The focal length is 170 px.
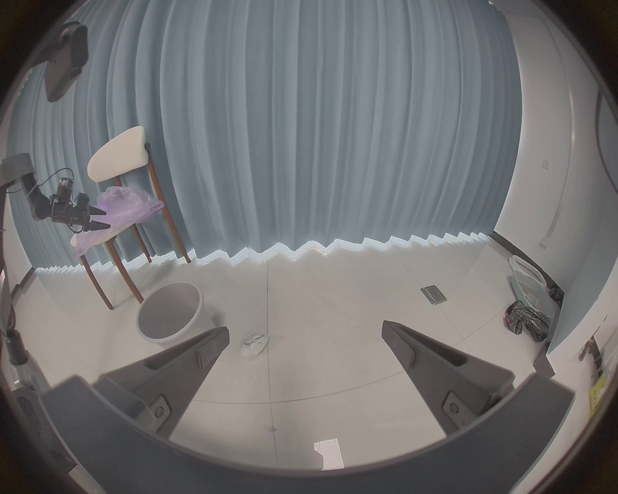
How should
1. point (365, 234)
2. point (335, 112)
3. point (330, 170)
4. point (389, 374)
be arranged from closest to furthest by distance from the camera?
point (389, 374) < point (335, 112) < point (330, 170) < point (365, 234)

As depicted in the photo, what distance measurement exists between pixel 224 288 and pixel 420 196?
1215 millimetres

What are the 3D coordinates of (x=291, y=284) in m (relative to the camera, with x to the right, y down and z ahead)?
(-0.078, 0.177, 0.776)

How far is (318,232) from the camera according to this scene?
98.1 cm

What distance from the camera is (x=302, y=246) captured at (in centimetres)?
101.9

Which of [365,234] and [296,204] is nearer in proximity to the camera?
[296,204]

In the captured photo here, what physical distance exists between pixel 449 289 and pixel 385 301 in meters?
0.40

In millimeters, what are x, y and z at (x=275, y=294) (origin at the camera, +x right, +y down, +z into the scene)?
(-148, 211, 727)

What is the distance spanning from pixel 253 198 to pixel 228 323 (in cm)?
56.3

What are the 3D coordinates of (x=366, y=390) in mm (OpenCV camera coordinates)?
(178, 440, 398)

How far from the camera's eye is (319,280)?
0.80 metres

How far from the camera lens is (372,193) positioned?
860mm

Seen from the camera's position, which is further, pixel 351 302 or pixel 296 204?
pixel 296 204

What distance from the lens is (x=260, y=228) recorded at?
0.86 meters

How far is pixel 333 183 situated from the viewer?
0.79 meters

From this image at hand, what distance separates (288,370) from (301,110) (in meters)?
0.99

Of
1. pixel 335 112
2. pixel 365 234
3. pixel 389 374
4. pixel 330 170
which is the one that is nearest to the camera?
pixel 389 374

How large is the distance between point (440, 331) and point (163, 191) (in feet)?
4.72

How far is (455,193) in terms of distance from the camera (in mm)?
874

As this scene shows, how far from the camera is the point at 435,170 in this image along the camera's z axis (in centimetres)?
79.4

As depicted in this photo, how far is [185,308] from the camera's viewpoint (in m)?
0.52

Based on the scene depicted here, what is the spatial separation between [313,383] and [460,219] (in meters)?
1.44

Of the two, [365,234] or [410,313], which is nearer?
[410,313]
